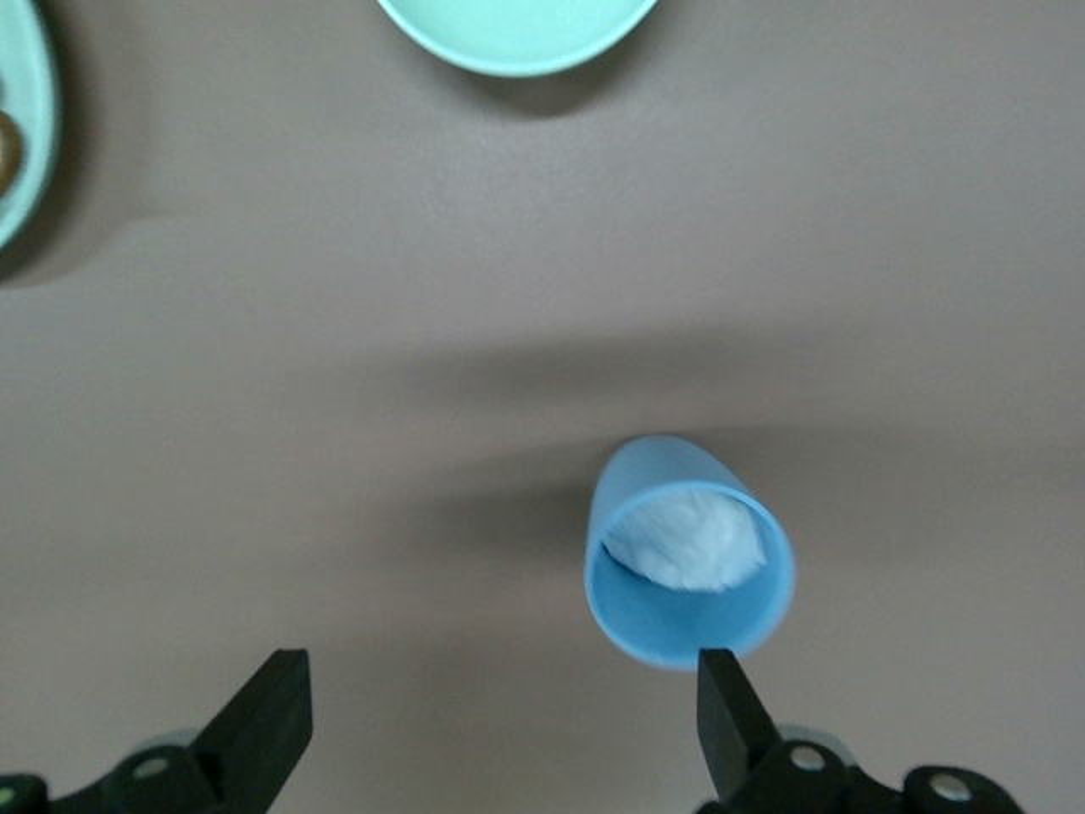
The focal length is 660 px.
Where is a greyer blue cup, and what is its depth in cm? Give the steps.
Pixel: (662, 626)
Edges: (604, 632), (747, 489)
Apparent span = √((747 − 604)² + (632 − 489)²) = 202 px
True span ≈ 8.0 cm
Distance = focal length × true span / apparent span = 660 × 8.0 / 202 = 26.1 cm
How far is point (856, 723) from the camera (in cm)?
38.5
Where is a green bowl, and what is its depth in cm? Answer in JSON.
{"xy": [499, 38], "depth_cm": 28.0}
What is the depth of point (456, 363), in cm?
33.8
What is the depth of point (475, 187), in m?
0.315
